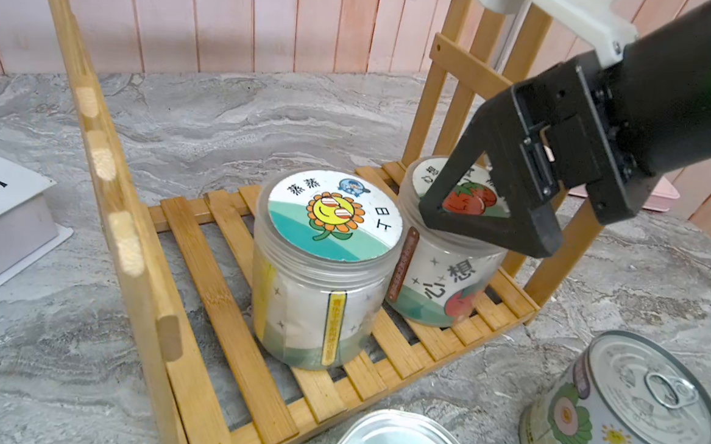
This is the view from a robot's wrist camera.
please estimate depth for point 34,235
Use centimetres.
28.7 cm
Estimate the camera's range to point 680,88. Use centimetres.
15.3 cm
Depth reading at point 36,235 (centimetres)?
28.8 cm
Compute the depth difference, point 515,293 minus point 641,147. Use centimetres.
16.8 cm
Can you tell if point 590,290 is closer to the camera than point 705,265?
yes
Straight-line distance, point 36,235 to point 515,293 (centimetres)?
35.7 cm
what's the real distance point 34,235 to point 680,88
Use centimetres.
36.9 cm
Now find how far point 705,265 is from point 641,147. Use centimetres.
43.8 cm
